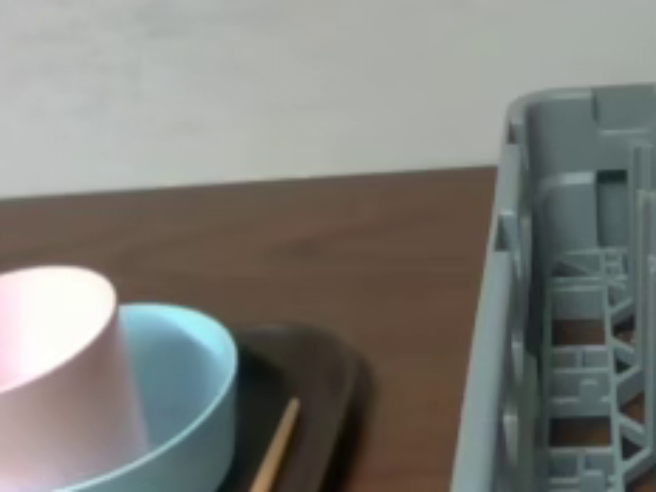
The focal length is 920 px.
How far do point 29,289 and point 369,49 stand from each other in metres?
0.31

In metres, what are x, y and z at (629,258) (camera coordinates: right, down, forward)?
(0.148, 0.006, 0.434)

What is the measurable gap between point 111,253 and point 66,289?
243mm

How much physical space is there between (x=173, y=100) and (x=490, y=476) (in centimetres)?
47.4

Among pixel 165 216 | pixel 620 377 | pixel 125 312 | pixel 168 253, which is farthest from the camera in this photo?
pixel 165 216

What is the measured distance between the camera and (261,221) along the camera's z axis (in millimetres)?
591

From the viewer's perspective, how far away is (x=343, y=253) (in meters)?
0.54

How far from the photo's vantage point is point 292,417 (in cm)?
39.8

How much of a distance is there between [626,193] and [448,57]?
0.18 metres

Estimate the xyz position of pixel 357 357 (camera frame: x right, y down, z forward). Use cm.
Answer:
(1.5, 5.3, 43.6)

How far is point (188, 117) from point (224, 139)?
2.7 centimetres

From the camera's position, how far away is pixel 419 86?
59.6 centimetres

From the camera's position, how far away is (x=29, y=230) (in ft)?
2.10

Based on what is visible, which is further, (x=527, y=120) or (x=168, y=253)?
(x=168, y=253)

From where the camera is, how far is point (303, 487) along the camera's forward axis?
0.36 m

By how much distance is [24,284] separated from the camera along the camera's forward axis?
0.35 metres

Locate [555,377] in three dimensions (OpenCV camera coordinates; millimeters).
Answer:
(95, 55, 371)

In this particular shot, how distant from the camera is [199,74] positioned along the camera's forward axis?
2.051 feet

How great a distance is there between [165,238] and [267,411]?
0.21 meters

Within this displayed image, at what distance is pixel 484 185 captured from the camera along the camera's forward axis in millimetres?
584

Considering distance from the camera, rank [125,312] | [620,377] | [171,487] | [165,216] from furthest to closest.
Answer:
[165,216] > [125,312] > [620,377] > [171,487]

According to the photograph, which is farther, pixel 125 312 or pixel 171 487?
pixel 125 312

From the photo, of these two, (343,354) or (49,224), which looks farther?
(49,224)
